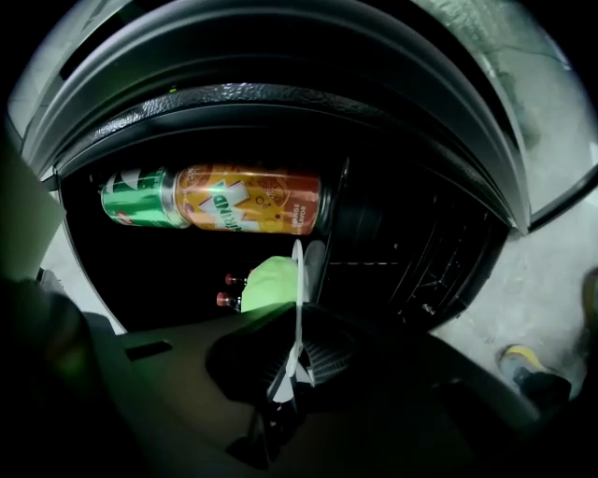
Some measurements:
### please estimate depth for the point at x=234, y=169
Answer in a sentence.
I'd say 78 mm.

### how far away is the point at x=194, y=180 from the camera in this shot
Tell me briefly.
Looks like 77 mm.

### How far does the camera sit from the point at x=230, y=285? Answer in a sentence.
I'd estimate 304 mm.

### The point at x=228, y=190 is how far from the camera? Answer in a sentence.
It's about 79 mm away.

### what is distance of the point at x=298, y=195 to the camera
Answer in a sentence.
The point at x=298, y=195 sits about 83 mm away.

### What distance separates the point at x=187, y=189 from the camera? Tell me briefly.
Maybe 77 mm.

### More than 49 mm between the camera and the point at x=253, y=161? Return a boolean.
True

